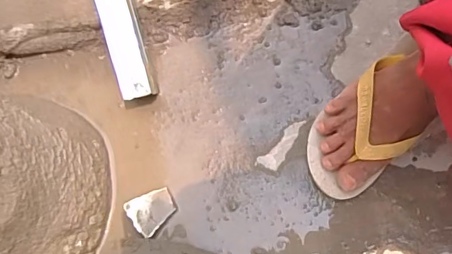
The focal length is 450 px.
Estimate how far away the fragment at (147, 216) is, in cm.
51.3
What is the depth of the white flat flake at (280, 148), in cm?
53.8
